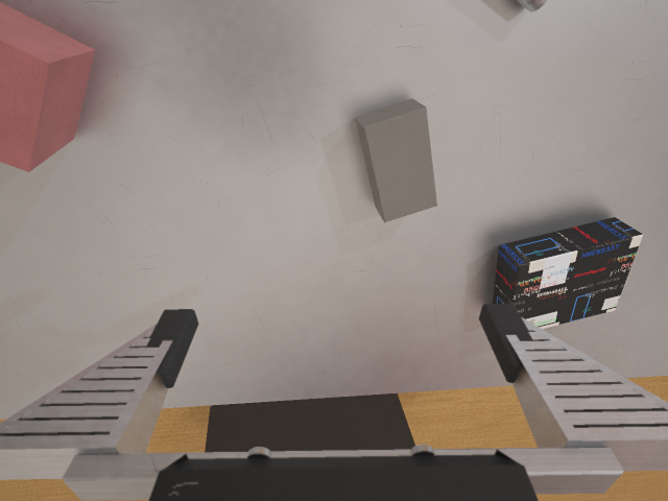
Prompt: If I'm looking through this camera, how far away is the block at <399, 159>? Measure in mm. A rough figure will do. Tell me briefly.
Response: I'd say 217 mm.

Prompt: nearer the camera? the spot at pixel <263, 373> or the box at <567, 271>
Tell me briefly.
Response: That's the box at <567, 271>.

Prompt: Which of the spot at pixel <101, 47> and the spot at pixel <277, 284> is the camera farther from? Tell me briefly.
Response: The spot at pixel <277, 284>, it's more distant.

